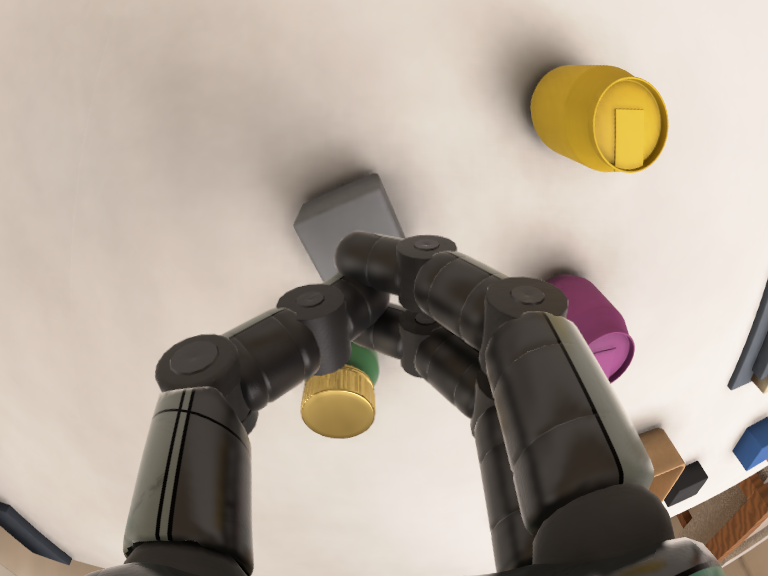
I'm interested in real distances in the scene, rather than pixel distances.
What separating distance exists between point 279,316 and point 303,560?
1.413 ft

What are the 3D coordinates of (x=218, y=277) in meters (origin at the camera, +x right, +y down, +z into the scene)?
(-0.090, -0.006, 0.204)

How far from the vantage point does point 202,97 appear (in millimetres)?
158

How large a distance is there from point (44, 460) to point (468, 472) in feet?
1.46

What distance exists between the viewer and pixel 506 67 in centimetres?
15.9

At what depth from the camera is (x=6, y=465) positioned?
1.029ft

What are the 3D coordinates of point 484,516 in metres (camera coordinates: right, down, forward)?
(0.100, 0.228, 0.345)

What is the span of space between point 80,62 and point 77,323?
0.548 ft

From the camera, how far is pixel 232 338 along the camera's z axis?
88mm

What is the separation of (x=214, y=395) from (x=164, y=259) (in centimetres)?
15.7

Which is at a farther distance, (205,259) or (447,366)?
(205,259)

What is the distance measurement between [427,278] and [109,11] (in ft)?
0.66

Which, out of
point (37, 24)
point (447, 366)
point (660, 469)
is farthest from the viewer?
point (660, 469)

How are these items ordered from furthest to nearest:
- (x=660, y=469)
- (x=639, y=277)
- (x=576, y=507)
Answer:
(x=660, y=469) → (x=639, y=277) → (x=576, y=507)

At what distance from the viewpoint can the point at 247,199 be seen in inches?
7.27

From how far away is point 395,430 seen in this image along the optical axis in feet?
0.88

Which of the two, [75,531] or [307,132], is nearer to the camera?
[307,132]

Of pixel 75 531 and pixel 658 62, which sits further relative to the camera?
pixel 75 531

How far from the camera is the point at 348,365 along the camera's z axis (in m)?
0.20

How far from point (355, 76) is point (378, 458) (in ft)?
0.84

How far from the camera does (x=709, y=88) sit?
0.16 meters

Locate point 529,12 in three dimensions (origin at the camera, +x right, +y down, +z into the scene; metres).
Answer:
(0.067, -0.127, 0.145)

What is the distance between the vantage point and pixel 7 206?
17.0 cm
